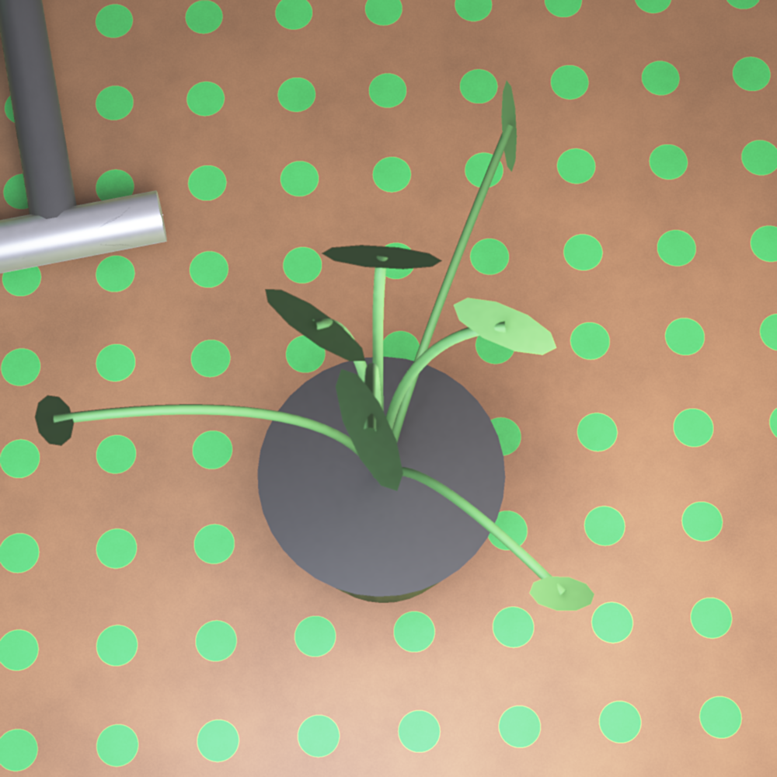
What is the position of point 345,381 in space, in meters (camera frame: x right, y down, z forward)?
(-0.014, -0.002, 0.628)

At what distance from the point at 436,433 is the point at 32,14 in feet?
1.119

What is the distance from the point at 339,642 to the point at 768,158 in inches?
13.55

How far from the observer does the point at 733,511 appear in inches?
39.50

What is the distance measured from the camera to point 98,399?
3.361 feet

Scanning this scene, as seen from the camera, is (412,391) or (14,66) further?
(14,66)

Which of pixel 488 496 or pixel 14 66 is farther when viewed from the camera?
pixel 14 66

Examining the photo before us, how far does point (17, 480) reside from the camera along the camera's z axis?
1.012 m

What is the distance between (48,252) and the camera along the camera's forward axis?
40.43 inches

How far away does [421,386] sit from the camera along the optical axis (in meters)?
0.918

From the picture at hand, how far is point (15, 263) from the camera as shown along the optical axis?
1.028m

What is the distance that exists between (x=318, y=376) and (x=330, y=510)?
64 mm

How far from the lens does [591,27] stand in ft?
3.557

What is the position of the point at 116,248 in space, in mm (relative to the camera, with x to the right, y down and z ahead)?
(-141, -73, 1034)

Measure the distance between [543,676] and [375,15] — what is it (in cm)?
37.1

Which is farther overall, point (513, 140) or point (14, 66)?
point (14, 66)

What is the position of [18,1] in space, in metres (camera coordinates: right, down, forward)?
(-0.197, -0.206, 1.064)

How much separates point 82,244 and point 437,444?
0.776 feet

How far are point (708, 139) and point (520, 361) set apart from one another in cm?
16.1

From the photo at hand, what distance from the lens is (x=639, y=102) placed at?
107.1 centimetres

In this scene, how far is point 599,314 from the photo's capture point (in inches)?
40.76
